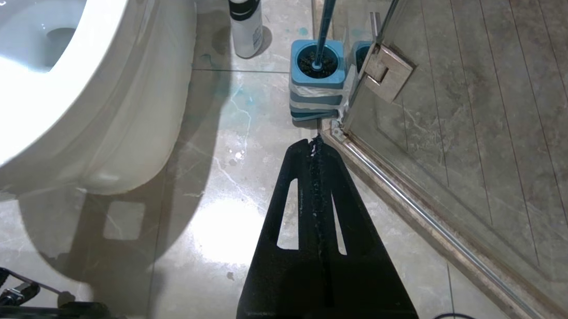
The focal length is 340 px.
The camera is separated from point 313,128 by 75.5 centimeters.
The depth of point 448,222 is 63.0 centimeters.
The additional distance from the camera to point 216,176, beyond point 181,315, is 10.4 centimeters.
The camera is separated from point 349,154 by 68.5 centimeters.
